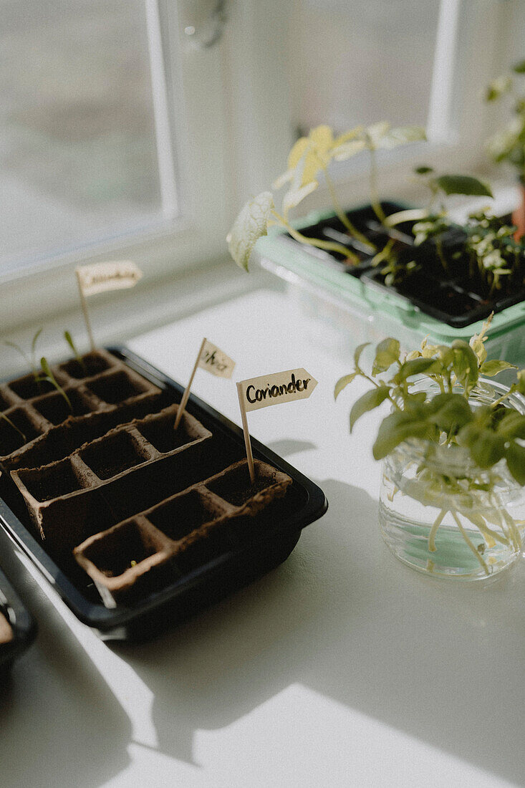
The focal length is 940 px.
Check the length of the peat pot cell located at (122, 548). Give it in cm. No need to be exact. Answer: About 4 centimetres.
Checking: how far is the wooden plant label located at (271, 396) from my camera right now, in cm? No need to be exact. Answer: About 60 centimetres.
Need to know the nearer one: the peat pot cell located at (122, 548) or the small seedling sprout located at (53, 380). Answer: The peat pot cell.
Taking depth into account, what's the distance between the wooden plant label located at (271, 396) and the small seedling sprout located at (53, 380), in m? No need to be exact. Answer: About 0.17 metres.
